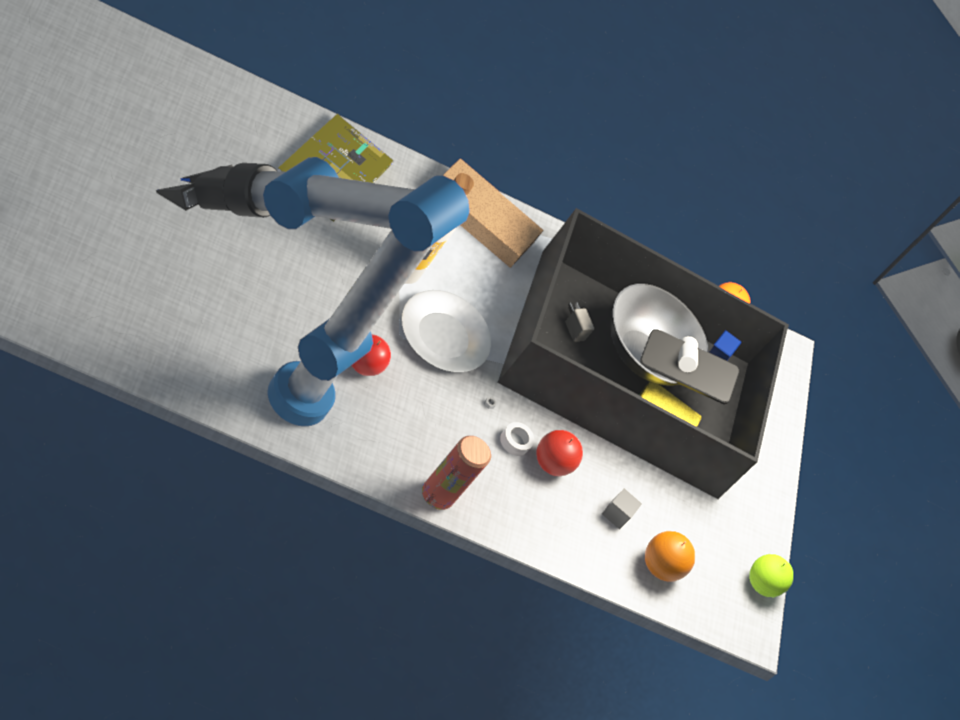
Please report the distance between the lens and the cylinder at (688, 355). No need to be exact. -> 3.3 meters
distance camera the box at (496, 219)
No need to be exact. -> 3.4 meters
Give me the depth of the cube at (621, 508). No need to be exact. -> 3.2 meters
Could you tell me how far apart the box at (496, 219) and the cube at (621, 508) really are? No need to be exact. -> 0.5 meters
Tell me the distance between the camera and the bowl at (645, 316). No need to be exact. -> 3.4 meters
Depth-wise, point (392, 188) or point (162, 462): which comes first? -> point (392, 188)
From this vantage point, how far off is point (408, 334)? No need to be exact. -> 3.2 meters
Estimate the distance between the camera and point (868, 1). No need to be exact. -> 5.7 meters
